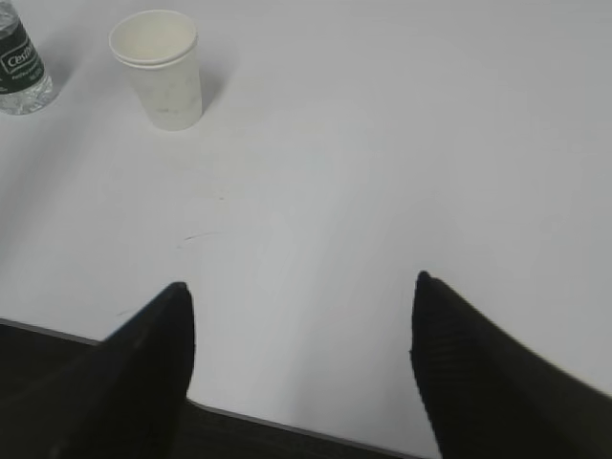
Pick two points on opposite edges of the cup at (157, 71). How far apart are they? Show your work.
Real span ≈ 6.6 cm
Opposite edges: (132, 86), (196, 50)
Span in the image = √((196 - 132)² + (86 - 50)²) = 73 px
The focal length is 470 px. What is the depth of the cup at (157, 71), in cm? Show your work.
Distance from the camera = focal length × real span / span in the image = 470 × 6.6 / 73 = 42.5 cm
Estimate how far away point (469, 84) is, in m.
0.513
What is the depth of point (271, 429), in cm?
31.8
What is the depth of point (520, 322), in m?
0.355
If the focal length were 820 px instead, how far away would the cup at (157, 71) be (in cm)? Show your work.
Distance from the camera = focal length × real span / span in the image = 820 × 6.6 / 73 = 74.1 cm
